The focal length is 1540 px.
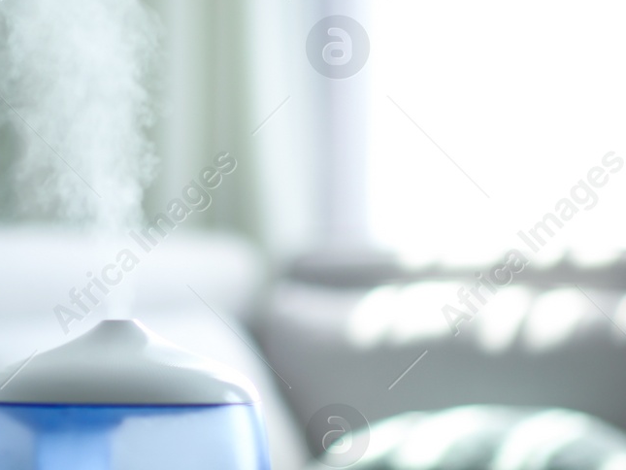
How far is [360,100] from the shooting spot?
3086 mm

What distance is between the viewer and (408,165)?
3031 mm

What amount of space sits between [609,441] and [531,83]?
87 cm

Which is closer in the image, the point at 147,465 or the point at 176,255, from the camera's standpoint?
the point at 147,465

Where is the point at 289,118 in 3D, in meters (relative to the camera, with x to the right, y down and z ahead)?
(-0.05, -0.24, 3.19)

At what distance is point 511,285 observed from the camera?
2589mm

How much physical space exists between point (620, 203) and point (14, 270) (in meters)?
1.06

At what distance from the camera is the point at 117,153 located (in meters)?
1.87

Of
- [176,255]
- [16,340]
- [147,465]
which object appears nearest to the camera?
[147,465]

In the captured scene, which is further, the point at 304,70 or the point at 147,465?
the point at 304,70

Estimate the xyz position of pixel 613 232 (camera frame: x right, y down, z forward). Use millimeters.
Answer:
(522, -4, 2768)

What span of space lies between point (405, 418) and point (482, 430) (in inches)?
7.4

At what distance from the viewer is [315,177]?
318 centimetres

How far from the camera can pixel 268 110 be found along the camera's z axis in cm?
320

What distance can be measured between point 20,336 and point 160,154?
105 cm

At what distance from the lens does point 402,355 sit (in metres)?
2.50

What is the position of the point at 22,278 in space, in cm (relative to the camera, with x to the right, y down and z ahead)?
(-46, 7, 242)

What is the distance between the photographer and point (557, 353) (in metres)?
2.40

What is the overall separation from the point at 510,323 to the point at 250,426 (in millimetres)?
1392

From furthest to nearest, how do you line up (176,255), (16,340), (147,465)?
1. (176,255)
2. (16,340)
3. (147,465)

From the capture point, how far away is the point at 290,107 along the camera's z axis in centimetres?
319

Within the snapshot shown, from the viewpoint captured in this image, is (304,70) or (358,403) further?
(304,70)

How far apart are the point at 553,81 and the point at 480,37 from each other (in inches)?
6.7
